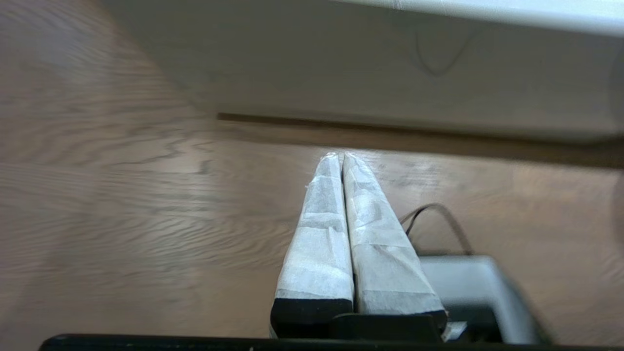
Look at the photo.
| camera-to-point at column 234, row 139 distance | 928 mm |
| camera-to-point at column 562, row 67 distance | 565 mm |
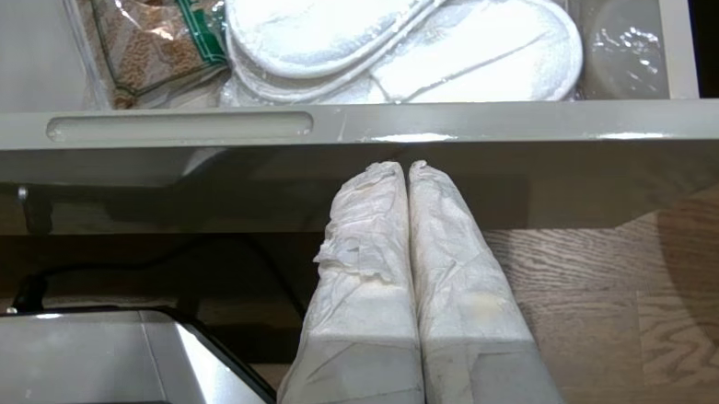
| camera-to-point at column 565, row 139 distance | 253 mm |
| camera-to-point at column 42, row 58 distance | 502 mm |
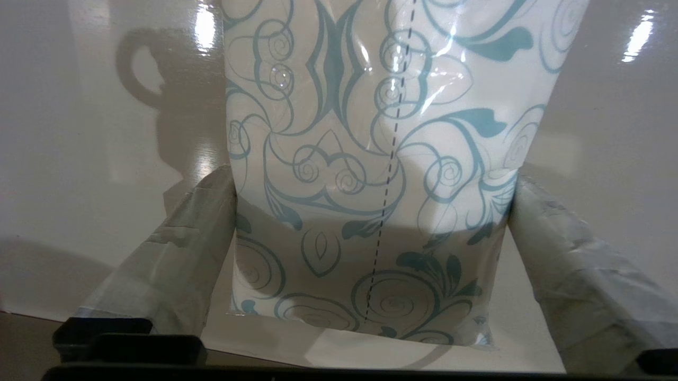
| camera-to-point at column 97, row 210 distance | 183 mm |
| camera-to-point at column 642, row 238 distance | 162 mm |
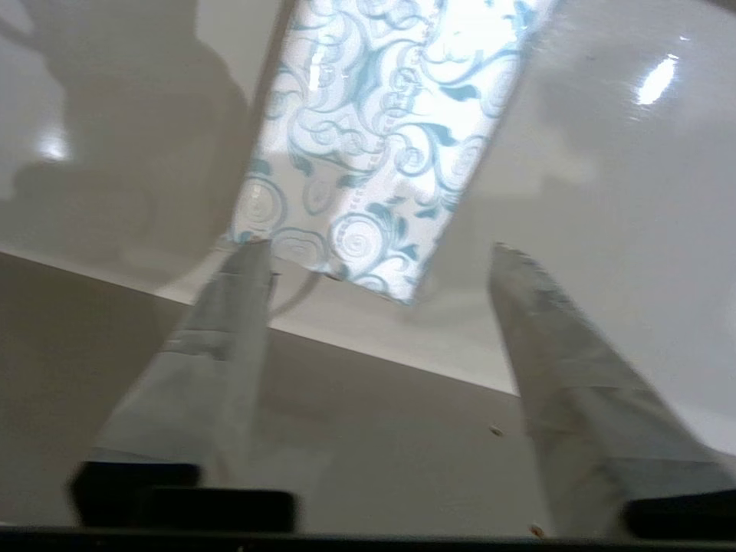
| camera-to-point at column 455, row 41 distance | 216 mm |
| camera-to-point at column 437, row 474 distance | 256 mm |
